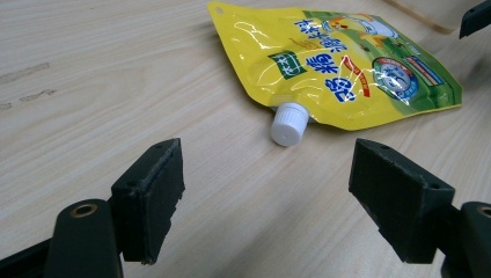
Query: Would someone who claims the yellow seasoning pouch lies left of the image centre be mistaken?
Options: yes | no
Result: yes
Query: In a selfie-style mirrored version of this photo, is the yellow seasoning pouch on the right side?
Options: yes | no
Result: no
Query: After applying np.flipud to the image, which would appear higher, the yellow seasoning pouch or the white cap at x=291, y=122?
Options: the white cap | the yellow seasoning pouch
Result: the white cap
